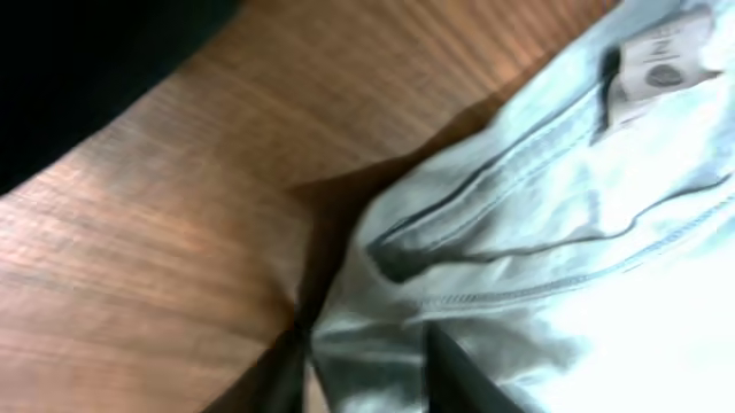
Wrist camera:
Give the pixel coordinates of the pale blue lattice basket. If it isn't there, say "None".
None
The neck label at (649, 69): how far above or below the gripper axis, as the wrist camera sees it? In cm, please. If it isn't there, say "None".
up 6.4 centimeters
